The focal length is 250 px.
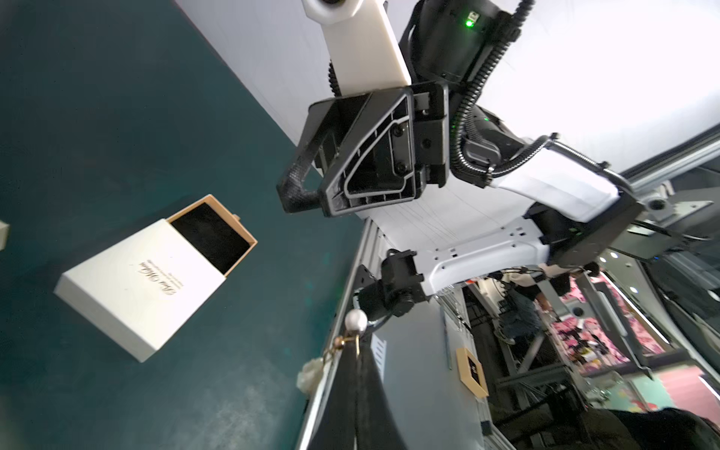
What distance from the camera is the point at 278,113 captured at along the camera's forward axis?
665 mm

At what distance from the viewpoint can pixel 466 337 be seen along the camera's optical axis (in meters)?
0.855

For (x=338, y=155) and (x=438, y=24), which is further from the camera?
(x=438, y=24)

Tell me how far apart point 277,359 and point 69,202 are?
0.879ft

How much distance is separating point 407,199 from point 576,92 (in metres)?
0.597

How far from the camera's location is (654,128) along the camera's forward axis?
530 mm

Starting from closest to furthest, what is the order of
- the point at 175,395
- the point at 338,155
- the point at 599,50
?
1. the point at 338,155
2. the point at 175,395
3. the point at 599,50

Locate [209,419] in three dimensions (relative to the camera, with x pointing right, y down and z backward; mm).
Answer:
(-142, 183, -243)

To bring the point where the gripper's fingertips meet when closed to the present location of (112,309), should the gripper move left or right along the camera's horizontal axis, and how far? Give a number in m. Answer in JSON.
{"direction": "left", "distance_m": 0.197}

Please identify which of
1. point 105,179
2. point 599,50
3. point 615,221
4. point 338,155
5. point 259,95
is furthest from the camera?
point 259,95

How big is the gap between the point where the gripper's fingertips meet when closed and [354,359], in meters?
0.013

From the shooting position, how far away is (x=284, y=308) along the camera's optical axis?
36.9cm

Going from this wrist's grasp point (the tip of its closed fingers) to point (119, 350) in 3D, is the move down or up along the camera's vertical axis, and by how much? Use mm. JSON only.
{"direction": "down", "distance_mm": 59}

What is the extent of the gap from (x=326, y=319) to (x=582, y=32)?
0.697 meters

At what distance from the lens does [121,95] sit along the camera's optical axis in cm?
34.1

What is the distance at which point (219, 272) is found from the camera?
0.302 meters

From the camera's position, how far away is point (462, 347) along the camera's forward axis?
780mm

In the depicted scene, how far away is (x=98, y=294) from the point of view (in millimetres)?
201

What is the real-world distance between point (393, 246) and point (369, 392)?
28.23 inches

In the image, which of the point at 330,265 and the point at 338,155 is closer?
the point at 338,155

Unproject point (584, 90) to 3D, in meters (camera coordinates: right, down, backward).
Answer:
(0.474, -0.247, -0.525)

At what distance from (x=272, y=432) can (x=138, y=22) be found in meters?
0.629

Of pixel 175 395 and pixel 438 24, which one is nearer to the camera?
pixel 438 24

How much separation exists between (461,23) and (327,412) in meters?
0.236

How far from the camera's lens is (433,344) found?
653 mm

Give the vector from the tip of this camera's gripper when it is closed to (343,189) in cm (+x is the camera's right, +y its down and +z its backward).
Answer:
(-0.7, -6.4, -3.5)

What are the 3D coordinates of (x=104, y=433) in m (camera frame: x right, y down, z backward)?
(-0.192, 0.154, -0.192)
